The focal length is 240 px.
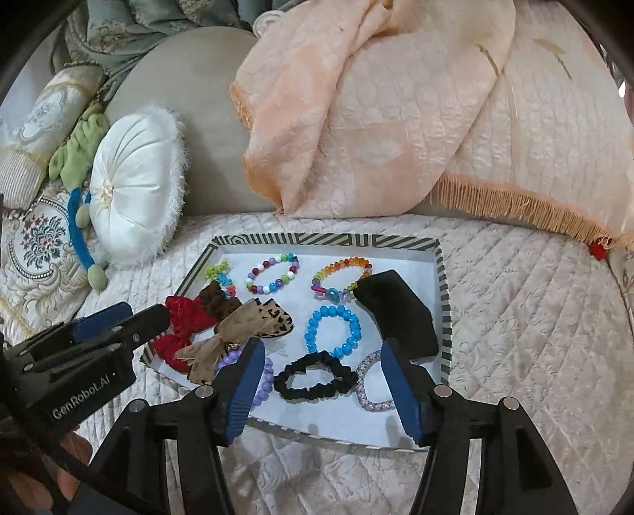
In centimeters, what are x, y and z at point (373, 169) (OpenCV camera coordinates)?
(7.7, -15.9, 31.5)

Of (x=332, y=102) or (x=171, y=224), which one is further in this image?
(x=171, y=224)

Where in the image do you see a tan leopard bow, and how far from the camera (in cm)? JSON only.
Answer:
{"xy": [237, 332], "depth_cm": 23.4}

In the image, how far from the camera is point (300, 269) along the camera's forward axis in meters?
0.32

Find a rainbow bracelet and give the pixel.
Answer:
(342, 277)

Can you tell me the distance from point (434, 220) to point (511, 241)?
12.9 centimetres

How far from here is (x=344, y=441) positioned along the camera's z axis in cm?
15.1

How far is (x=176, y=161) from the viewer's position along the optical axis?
37.1 cm

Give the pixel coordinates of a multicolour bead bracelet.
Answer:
(273, 273)

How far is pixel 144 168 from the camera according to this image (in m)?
0.34

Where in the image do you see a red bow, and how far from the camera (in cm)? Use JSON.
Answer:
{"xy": [182, 329], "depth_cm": 26.9}

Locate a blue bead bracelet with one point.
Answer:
(333, 330)

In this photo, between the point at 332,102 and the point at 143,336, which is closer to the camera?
the point at 143,336

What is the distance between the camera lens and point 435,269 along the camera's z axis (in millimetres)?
263

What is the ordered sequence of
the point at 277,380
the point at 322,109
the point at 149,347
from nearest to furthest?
the point at 277,380, the point at 149,347, the point at 322,109

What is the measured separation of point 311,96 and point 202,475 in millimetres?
384

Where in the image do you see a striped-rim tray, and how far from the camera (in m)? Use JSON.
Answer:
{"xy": [443, 285], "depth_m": 0.223}

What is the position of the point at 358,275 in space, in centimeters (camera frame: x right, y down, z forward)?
(4.8, -0.7, 29.4)

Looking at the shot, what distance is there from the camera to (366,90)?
25.7 cm

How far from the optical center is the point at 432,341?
0.639 ft

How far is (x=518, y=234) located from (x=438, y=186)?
157mm

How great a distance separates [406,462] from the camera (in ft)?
0.50

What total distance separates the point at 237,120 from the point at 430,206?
37.0 cm
